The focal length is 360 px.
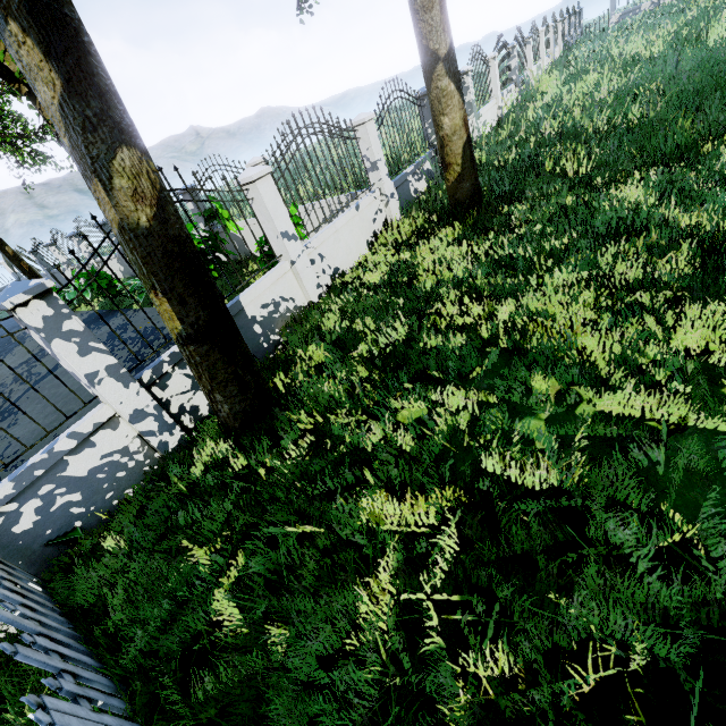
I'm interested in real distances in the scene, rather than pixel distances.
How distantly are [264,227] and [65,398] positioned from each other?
20.3ft

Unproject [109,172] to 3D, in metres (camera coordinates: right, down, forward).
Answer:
(-1.97, -1.48, 2.82)

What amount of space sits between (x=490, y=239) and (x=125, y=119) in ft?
15.0

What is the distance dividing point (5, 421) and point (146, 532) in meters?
7.76

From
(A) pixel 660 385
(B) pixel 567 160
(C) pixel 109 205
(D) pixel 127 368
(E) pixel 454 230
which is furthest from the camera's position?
(D) pixel 127 368

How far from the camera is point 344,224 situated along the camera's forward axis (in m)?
7.07

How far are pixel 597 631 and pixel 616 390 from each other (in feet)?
5.86

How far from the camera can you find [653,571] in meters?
2.25

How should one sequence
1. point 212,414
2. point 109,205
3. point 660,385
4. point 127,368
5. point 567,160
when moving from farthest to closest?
point 127,368 → point 567,160 → point 212,414 → point 660,385 → point 109,205

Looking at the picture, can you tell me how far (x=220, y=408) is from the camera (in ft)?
13.0

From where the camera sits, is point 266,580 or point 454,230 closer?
point 266,580

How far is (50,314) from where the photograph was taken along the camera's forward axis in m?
3.45

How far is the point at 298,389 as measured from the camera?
437 centimetres

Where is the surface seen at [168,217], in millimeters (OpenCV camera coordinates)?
(-1682, -1260, 3139)

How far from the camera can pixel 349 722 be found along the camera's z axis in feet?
6.30

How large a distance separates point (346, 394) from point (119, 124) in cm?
294

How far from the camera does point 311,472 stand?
3.66 m

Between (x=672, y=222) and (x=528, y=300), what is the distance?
2152 mm

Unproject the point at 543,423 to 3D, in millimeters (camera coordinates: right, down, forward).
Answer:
(1634, 548, 3277)

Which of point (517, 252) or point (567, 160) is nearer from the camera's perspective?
point (517, 252)

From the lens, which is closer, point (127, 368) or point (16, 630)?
point (16, 630)

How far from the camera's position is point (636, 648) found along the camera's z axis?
1.77 metres

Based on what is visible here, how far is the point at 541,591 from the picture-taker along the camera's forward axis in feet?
6.58
